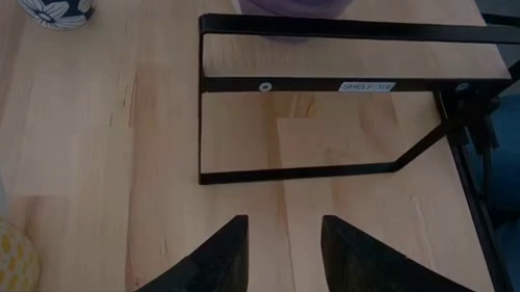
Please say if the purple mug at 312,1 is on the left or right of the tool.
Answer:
Right.
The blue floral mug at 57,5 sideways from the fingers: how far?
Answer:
Left by 7.9 inches.
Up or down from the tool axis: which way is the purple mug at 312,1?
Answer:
Up.
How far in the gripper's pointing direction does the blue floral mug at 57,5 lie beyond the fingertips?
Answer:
9.8 inches.
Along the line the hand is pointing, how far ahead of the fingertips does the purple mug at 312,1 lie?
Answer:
3.2 inches.
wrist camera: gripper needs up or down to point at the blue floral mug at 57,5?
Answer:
Up.
